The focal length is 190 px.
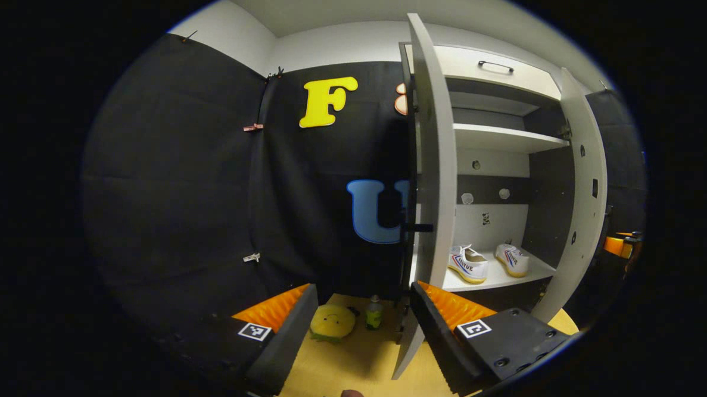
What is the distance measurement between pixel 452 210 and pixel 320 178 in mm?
760

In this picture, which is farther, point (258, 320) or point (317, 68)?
point (317, 68)

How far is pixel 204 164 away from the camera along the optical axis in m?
0.575

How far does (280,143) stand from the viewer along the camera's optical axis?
870mm

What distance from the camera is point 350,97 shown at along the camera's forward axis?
2.664 ft

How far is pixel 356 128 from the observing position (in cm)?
81.8

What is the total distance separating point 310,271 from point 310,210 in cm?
36.0

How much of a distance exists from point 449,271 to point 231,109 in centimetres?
114.6

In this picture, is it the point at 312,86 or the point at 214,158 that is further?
the point at 312,86

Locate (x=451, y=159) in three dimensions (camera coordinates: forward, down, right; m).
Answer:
(0.148, -0.039, 0.085)

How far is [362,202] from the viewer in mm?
842

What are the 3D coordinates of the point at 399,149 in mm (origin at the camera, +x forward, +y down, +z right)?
(791, -243, 203)

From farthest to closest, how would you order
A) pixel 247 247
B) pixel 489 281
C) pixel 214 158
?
pixel 247 247
pixel 214 158
pixel 489 281

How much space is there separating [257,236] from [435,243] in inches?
35.33

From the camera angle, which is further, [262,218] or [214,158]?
[262,218]

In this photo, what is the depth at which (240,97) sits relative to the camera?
703mm

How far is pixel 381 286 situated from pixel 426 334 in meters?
0.893

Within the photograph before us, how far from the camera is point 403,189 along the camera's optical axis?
0.803 meters

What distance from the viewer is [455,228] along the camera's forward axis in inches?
24.57

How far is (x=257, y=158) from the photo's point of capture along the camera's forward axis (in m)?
0.860

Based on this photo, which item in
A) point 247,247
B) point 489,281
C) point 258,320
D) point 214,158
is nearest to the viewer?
point 258,320

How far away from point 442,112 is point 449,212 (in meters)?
0.105

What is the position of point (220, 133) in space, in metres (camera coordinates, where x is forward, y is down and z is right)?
(0.640, -0.319, -0.586)
